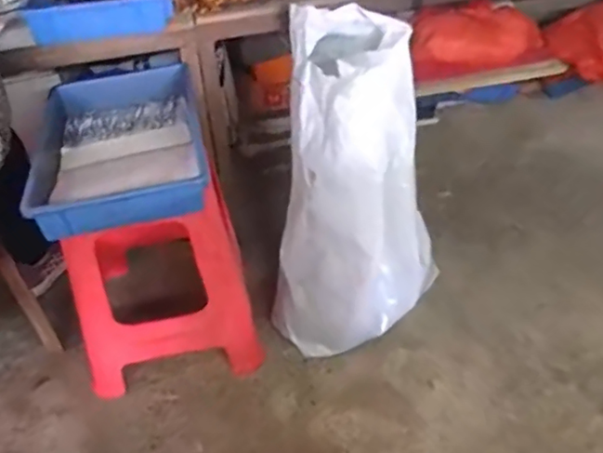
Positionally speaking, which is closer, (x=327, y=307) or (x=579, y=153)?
(x=327, y=307)

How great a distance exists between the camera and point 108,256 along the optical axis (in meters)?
1.614

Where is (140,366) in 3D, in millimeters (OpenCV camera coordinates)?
(-361, 309, 1306)

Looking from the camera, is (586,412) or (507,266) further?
(507,266)

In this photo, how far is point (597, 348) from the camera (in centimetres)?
130.9

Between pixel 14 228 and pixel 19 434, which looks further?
pixel 14 228

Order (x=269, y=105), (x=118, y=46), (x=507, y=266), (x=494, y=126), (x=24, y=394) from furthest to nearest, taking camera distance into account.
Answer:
(x=494, y=126), (x=269, y=105), (x=507, y=266), (x=24, y=394), (x=118, y=46)

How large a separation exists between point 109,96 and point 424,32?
101.8 centimetres

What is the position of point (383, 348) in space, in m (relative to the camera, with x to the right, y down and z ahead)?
(0.171, 0.261, 1.328)

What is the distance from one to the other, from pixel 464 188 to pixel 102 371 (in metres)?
1.146

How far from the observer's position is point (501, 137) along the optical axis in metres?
2.037

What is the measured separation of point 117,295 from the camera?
1.662m

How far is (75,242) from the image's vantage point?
105.9 cm

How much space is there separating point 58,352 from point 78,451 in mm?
274

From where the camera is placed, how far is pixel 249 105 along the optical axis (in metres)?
1.843

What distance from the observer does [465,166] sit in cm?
189.0

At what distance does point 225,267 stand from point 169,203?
0.275m

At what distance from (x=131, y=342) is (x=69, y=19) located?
66.8 cm

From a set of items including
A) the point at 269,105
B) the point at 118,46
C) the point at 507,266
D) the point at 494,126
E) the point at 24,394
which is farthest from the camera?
the point at 494,126

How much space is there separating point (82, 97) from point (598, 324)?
123.2cm

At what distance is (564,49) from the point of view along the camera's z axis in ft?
6.261

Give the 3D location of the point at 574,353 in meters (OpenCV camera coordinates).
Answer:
(0.541, 0.249, 1.271)

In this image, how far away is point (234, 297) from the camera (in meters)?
1.215
